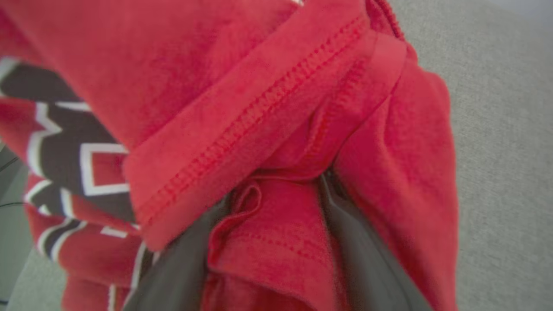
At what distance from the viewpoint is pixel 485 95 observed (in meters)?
0.127

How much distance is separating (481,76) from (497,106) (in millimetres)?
22

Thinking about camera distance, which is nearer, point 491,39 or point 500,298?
point 500,298

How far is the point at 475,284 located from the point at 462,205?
0.041 meters

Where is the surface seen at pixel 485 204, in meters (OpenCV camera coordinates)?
(0.117, 0.030, 0.111)

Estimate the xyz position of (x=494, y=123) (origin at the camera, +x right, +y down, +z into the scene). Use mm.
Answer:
(134, -16, 122)

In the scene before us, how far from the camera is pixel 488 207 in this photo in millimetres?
111

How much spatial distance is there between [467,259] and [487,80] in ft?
0.365

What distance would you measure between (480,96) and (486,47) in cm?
4.2

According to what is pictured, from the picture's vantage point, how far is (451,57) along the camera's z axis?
0.135m

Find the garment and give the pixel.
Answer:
[259,108]

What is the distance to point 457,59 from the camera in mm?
134

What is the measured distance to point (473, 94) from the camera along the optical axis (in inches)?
5.00

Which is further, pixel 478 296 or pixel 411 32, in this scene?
pixel 411 32

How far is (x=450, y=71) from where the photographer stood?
0.433ft

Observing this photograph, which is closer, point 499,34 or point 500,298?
point 500,298

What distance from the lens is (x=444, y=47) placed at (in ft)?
0.450

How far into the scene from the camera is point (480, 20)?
5.68 inches
